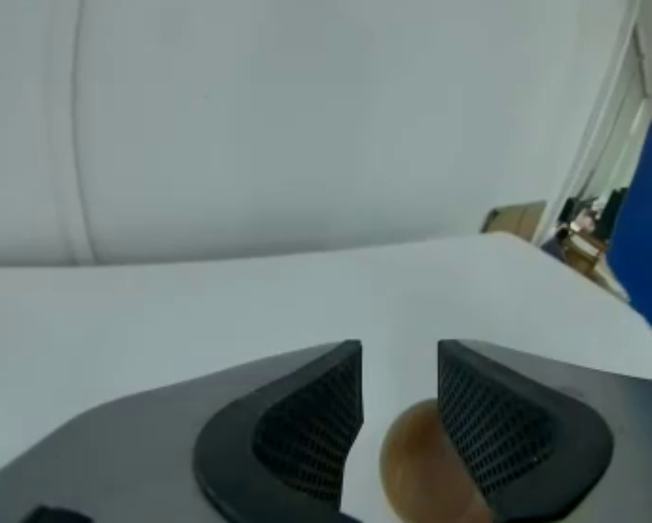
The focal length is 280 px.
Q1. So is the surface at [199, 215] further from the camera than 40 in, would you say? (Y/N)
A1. N

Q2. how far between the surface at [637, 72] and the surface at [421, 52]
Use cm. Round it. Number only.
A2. 379

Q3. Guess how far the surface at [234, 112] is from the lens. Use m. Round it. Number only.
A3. 0.37

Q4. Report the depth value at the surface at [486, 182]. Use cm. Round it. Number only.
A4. 79

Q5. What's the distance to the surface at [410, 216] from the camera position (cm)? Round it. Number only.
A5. 70

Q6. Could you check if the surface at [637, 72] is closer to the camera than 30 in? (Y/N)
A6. N

